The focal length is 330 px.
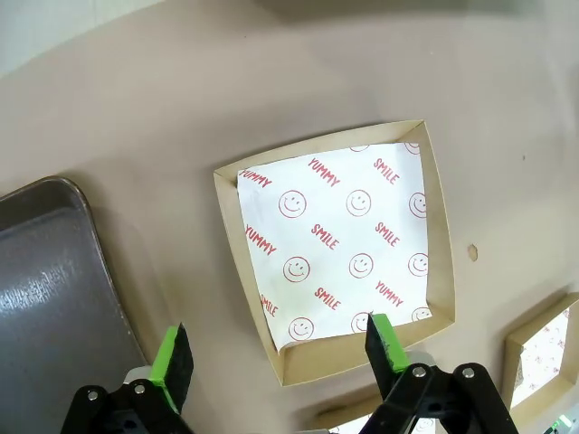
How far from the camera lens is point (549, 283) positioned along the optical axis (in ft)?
0.825

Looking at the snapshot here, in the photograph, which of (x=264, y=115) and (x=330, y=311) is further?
(x=330, y=311)

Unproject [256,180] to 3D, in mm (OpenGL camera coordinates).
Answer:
(-20, 26, -204)

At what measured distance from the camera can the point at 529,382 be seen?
0.883 ft

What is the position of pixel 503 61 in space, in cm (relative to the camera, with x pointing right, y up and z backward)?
(18.7, 13.9, -21.6)

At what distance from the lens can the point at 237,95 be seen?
0.197 m

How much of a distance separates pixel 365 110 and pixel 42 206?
232 mm

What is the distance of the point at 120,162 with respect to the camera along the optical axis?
0.193 m

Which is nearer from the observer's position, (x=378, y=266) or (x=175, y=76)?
(x=175, y=76)

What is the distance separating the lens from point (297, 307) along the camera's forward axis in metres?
0.219

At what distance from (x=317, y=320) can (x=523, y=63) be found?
0.951 feet

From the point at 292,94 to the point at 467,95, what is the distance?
0.138 meters

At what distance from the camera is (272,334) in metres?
0.217

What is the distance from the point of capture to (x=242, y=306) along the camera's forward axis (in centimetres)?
21.4

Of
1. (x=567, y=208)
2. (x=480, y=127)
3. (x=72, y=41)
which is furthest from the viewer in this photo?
(x=567, y=208)

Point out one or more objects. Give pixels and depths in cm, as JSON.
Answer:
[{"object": "empty lined box", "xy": [339, 245], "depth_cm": 21.6}, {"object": "brown tray", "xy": [54, 289], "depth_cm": 19.6}]

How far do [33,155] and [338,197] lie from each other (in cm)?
22.3

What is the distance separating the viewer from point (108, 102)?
18.7cm
